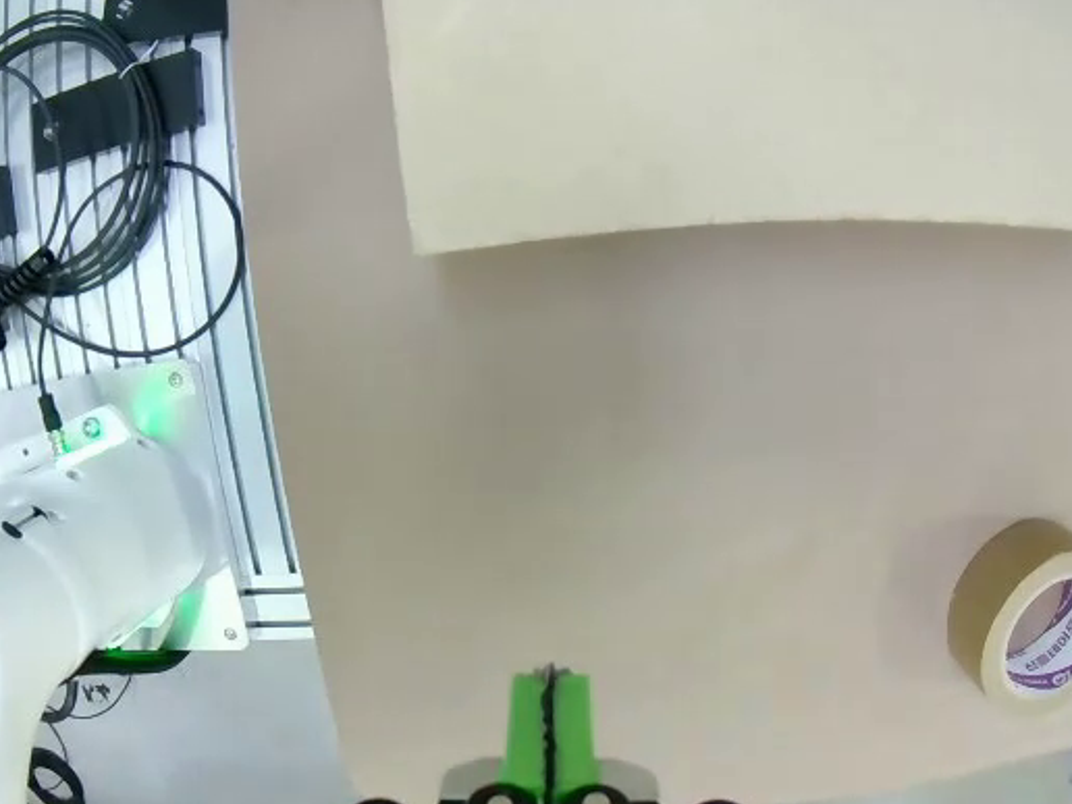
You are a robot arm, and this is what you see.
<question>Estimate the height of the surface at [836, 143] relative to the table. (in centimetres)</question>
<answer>10.7 centimeters</answer>
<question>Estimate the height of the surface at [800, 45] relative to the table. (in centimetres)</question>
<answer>10.4 centimeters</answer>
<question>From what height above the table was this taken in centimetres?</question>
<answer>36.0 centimeters</answer>
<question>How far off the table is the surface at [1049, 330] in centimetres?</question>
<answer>0.0 centimeters</answer>
